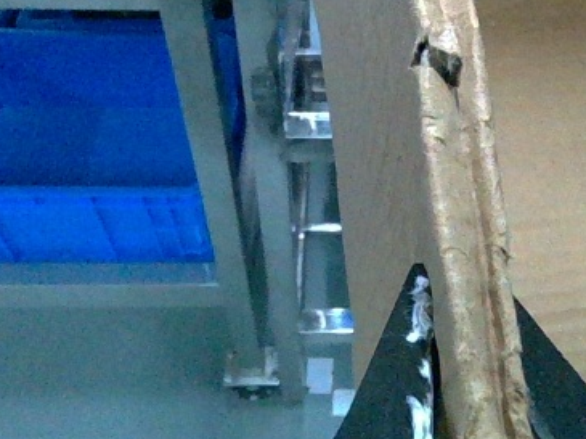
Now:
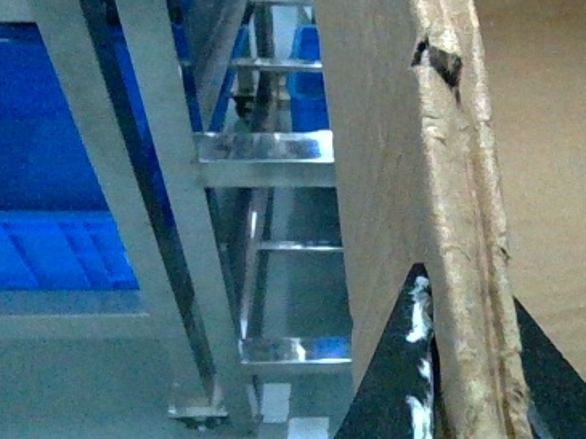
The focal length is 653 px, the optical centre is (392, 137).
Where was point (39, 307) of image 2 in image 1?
[117, 278]
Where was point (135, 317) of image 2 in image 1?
[205, 287]
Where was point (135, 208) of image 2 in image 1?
[221, 181]
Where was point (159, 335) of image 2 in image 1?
[225, 304]
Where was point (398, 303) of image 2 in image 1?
on the gripper
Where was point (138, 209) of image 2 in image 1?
[224, 183]
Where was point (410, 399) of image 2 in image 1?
on the gripper
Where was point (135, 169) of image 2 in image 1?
[226, 145]
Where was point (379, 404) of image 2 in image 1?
on the gripper
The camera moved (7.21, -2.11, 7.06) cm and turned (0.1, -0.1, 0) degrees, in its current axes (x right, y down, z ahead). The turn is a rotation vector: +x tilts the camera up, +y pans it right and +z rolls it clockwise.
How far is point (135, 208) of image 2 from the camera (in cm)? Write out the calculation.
In image 1: (221, 181)
Lens distortion: small
Corrected for the turn = (221, 181) rotated by (-0.1, 0.1, 0) degrees = (222, 182)
Parallax in x = 222 − 135 = 87 px
Pixels from centre = 222 − 392 = -170 px
Depth = (focal length × move right − pixels from centre × move ahead) ÷ parallax = (653 × 7.21 − (-170) × 7.06) ÷ 87 = (4708.13 − (-1200.2)) ÷ 87 = 5908.33 ÷ 87 = 67.9 cm
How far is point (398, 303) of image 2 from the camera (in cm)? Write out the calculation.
In image 1: it moves with the camera, so can't triangulate
Estimated depth ≈ 8.0 cm
